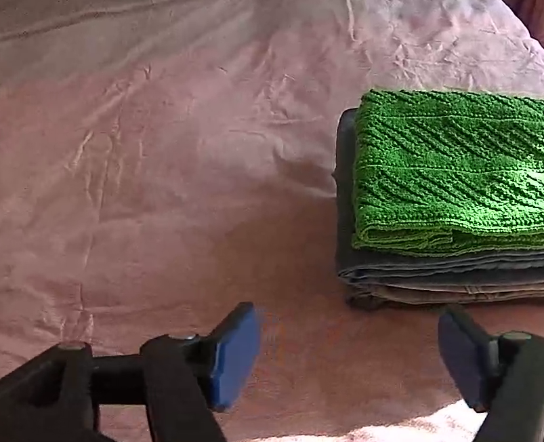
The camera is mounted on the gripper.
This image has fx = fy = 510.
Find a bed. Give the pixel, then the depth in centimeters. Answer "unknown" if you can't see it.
<142, 137>, 74 centimetres

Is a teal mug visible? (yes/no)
no

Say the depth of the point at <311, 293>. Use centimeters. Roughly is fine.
55 centimetres

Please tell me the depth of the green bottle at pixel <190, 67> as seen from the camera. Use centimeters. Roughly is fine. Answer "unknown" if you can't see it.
unknown

